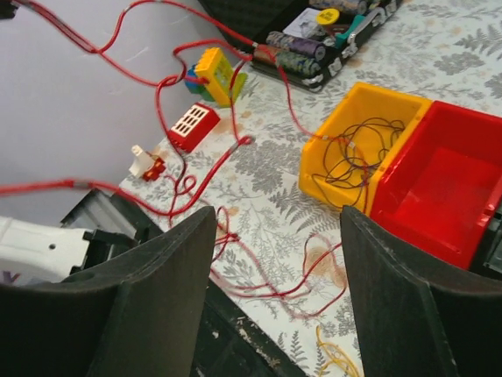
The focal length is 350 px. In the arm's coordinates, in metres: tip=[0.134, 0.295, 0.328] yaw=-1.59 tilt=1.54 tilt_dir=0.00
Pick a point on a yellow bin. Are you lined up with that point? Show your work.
Yellow bin: at (372, 105)
Where the gripper would land if lowered vertically: (386, 350)
Error right in the picture: about 0.046 m (as if seen from straight overhead; perspective puts the point's pixel left of the landing spot)
Error up in the picture: about 0.323 m
Picture right, in the arm's axes = (cos(yaw), sin(yaw)) = (cos(-1.59), sin(-1.59)) = (-0.019, -1.000)
Picture up, in the arm's axes = (-sin(yaw), cos(yaw)) = (1.000, -0.019)
Move = error right * picture right + error up * picture up = 0.046 * (-0.019, -1.000) + 0.323 * (1.000, -0.019) = (0.322, -0.052) m
Target = tip + move = (0.134, 0.295) + (0.322, -0.052) = (0.456, 0.243) m
Distance to move = sqrt(0.322^2 + (-0.052)^2) = 0.326 m
Lined up (within 0.02 m)? 0.326 >= 0.02, so no
